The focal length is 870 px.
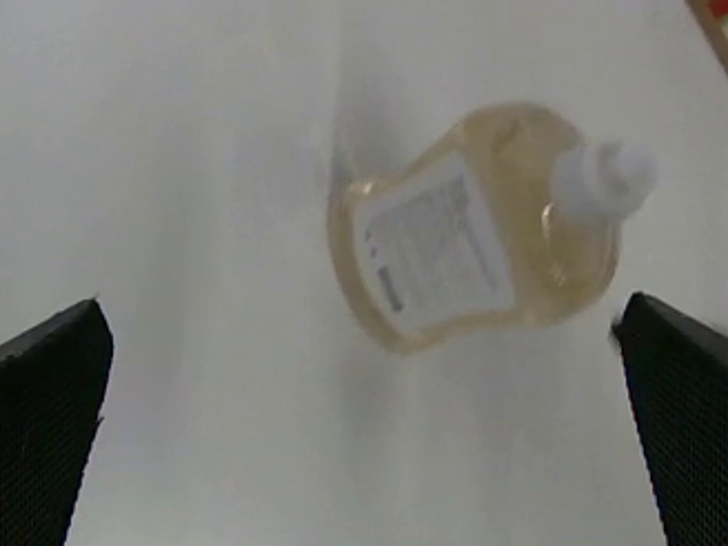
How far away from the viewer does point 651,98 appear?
0.57m

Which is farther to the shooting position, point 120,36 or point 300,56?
point 300,56

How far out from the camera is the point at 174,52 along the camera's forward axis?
0.42m

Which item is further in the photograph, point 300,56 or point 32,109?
point 300,56

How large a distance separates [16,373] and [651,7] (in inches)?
22.63

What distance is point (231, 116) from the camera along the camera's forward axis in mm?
428

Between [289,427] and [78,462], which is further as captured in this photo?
[289,427]

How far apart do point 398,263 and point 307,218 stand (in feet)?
0.20

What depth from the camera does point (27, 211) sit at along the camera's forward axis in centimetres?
37.4

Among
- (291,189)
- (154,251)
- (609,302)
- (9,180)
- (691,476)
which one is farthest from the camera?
(609,302)

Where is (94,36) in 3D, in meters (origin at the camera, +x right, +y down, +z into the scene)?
(-0.127, -0.112, 0.402)

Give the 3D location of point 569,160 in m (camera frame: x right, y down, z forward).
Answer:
(0.076, -0.042, 0.318)

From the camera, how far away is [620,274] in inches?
20.81

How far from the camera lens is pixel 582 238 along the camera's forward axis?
0.33 meters

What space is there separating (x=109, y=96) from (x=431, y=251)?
16.7 cm

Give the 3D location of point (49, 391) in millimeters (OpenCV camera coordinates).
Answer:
(-44, 17, 123)

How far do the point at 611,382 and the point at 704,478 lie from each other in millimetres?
411

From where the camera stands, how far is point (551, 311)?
1.129 ft

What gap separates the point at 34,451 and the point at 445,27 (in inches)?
16.87

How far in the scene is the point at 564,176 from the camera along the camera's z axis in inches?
12.58

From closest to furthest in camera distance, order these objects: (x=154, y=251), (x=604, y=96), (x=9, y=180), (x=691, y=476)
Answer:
(x=691, y=476), (x=9, y=180), (x=154, y=251), (x=604, y=96)

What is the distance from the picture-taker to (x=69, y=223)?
382mm

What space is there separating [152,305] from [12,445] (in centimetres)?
28.6
